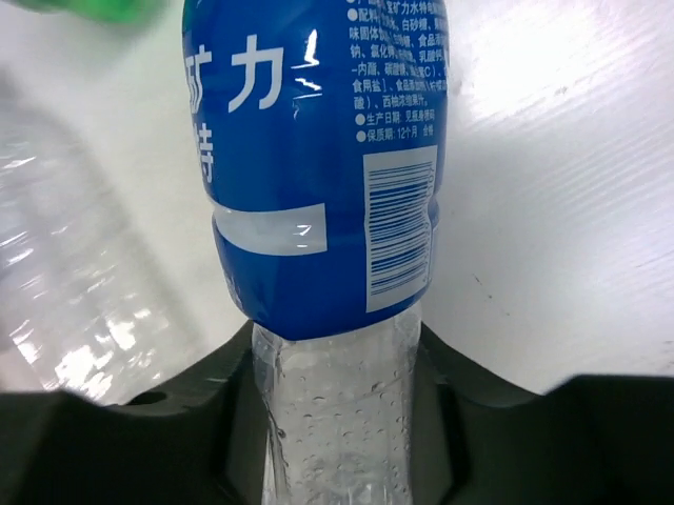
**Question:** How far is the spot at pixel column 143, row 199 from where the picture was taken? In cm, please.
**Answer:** 22.2cm.

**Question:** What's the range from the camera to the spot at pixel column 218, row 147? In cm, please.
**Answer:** 8.3cm.

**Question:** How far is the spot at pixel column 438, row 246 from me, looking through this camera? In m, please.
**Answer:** 0.182m.

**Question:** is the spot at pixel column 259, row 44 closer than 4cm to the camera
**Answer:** No.

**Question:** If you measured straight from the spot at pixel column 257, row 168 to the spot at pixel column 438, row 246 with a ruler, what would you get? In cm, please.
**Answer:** 11.9cm.

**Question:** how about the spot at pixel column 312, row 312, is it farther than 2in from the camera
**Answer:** Yes.

